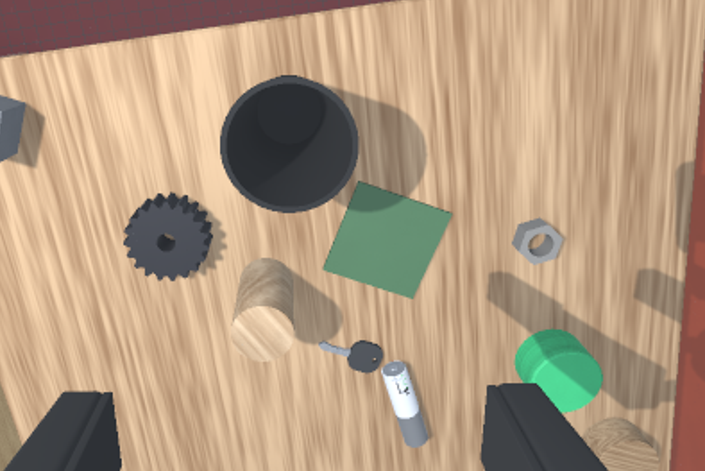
### How much farther forward along the gripper's axis is the cylinder near column 263, row 310 than the fingertips?
Approx. 21.6 centimeters.

### How far do I need to slide sideways to line up with the key near column 358, row 355?
Right: 4.7 centimeters.

### I wonder which is closer to the gripper fingertips, the nut or the cup.
The cup.

### which way to nudge the arm for the gear, left or right
Left.

### If you want to line up with the spot at pixel column 424, row 260, is it a left or a right move?
Right.

### Is the cylinder near column 263, row 310 leftwards compared to the claw? True or false?
True.

### How far should I advance the hand so its fingertips are level with the key near column 358, row 355?
Approx. 28.2 centimeters.

### What is the lateral distance, with direction, from the gripper tips to the battery?
Right: 8.0 centimeters.

